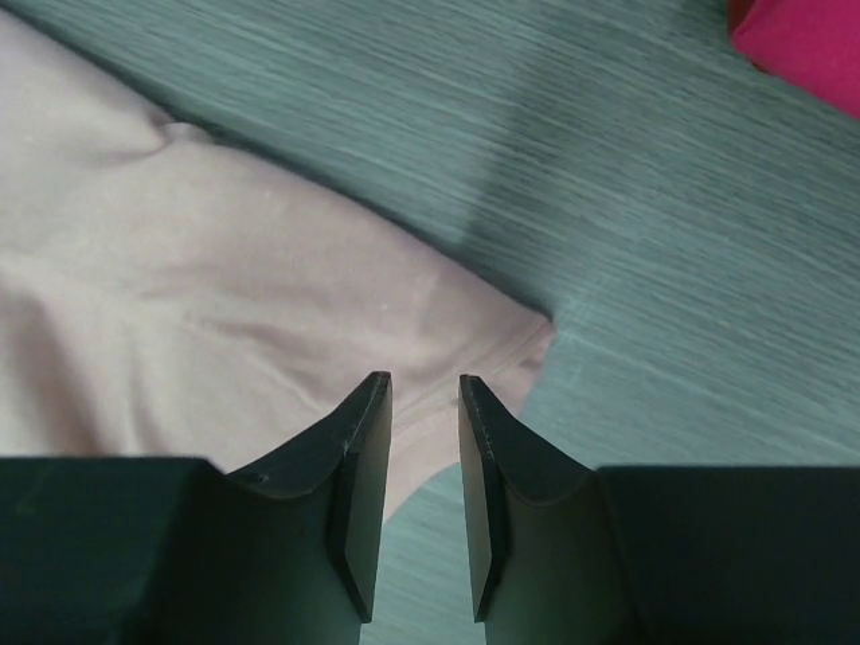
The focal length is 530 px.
### What is the Euclidean distance from the gripper fingertips to the pink cloth at x=804, y=40?
The Euclidean distance from the gripper fingertips to the pink cloth at x=804, y=40 is 4.9 inches.

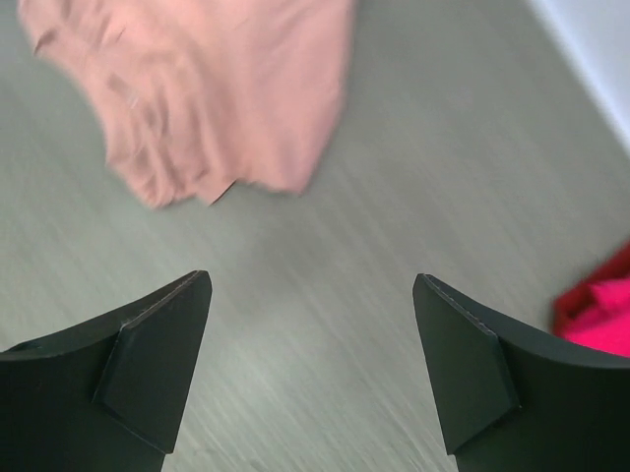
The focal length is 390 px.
### What is the Euclidean distance from the gripper fingertips to the pink cloth at x=213, y=93?
The Euclidean distance from the gripper fingertips to the pink cloth at x=213, y=93 is 10.4 inches.

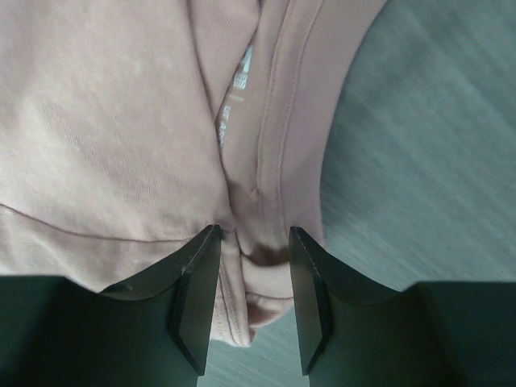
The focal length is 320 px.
### What is the Euclidean distance from the gripper fingertips to the cloth at x=130, y=151?
The Euclidean distance from the gripper fingertips to the cloth at x=130, y=151 is 2.6 inches.

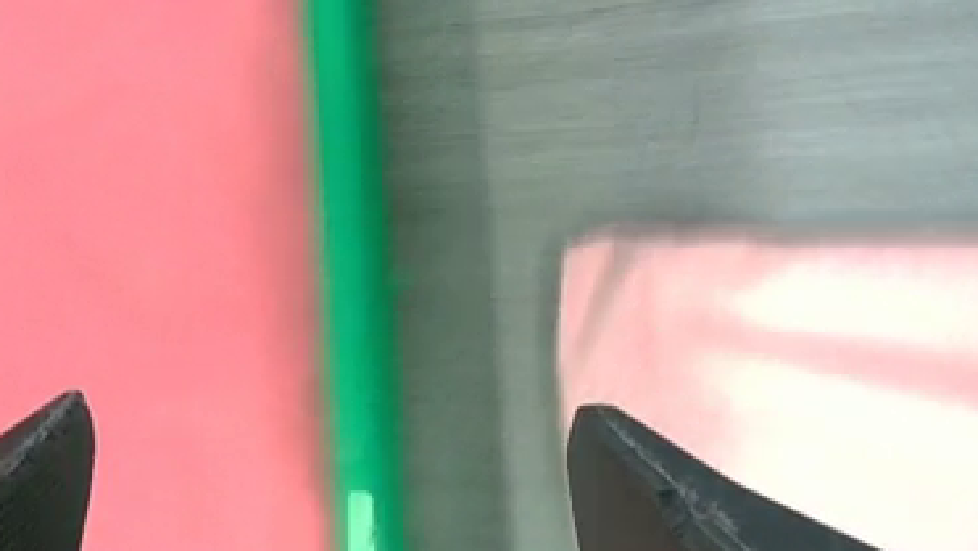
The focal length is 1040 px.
### What is the Euclidean distance from the gripper fingertips to the pink cloth at x=945, y=402?
The Euclidean distance from the gripper fingertips to the pink cloth at x=945, y=402 is 7.4 inches.

